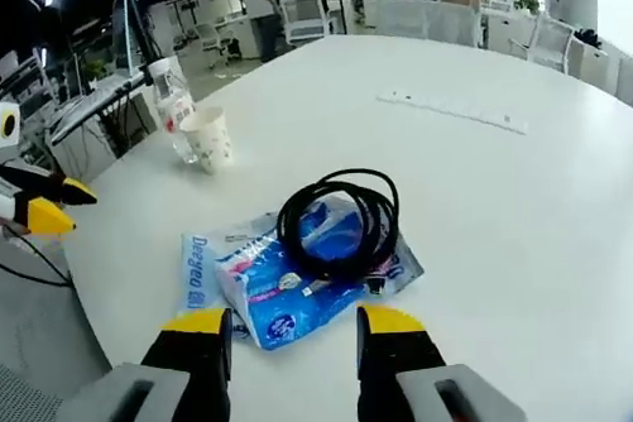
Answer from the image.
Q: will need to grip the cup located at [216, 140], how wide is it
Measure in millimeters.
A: 55
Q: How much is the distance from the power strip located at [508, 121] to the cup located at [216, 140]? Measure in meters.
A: 0.487
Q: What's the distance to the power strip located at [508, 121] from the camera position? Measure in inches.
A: 13.2
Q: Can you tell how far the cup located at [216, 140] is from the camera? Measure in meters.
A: 0.357
